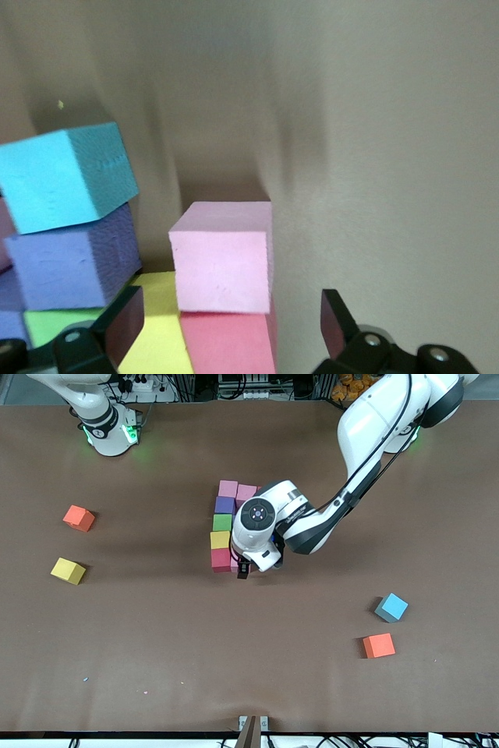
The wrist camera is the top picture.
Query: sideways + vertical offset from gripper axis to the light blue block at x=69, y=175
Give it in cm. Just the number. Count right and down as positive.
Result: -10.2, -6.9
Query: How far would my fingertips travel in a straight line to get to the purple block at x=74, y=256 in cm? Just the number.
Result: 11.6
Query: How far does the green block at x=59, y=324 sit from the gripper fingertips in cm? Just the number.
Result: 14.6
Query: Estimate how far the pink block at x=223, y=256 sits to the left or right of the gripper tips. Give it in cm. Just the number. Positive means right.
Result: -0.7
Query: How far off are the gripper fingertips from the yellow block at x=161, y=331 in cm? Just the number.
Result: 7.9
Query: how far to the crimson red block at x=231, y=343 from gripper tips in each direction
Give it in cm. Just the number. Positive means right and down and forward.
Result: -0.4, 4.7, 3.9
